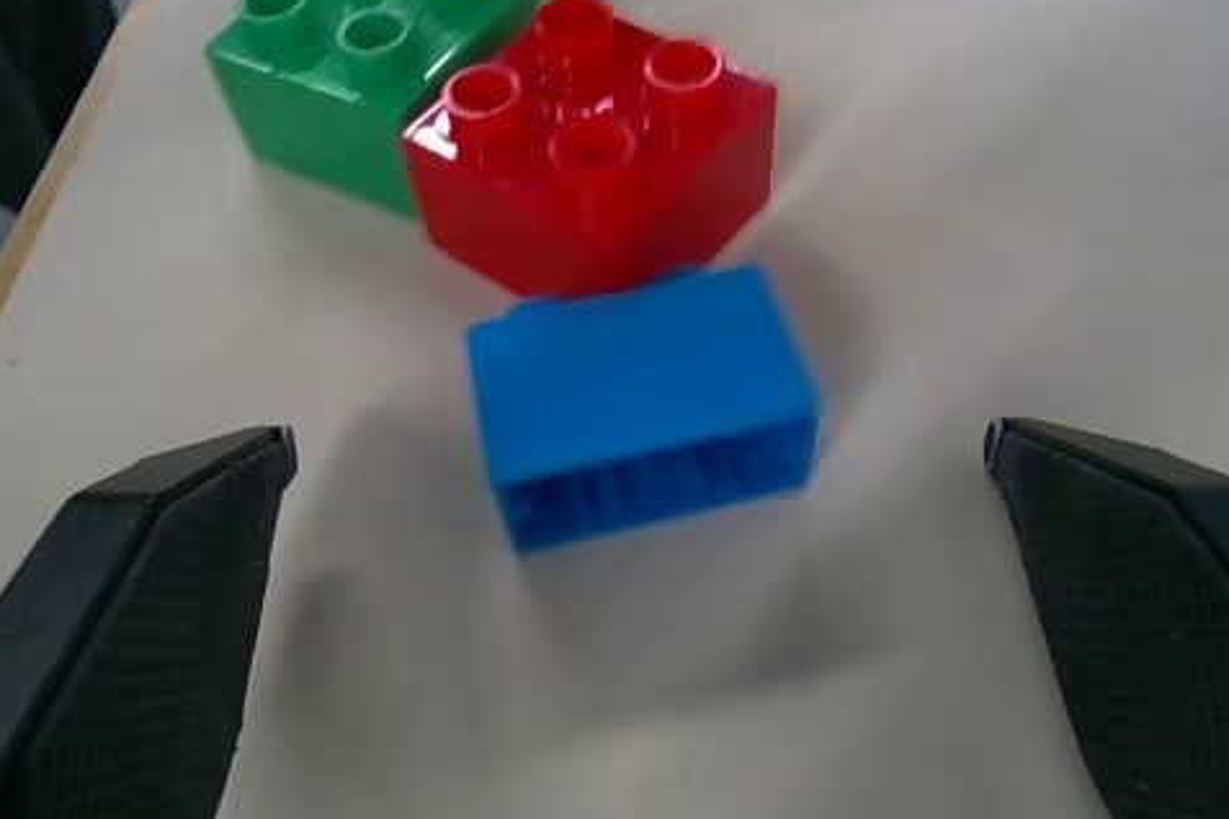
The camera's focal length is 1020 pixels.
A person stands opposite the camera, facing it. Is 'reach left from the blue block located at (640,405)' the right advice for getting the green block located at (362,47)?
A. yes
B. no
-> B
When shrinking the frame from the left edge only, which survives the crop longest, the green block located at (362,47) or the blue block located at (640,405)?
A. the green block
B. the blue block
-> B
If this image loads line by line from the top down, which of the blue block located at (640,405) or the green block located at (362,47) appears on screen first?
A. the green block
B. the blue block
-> A
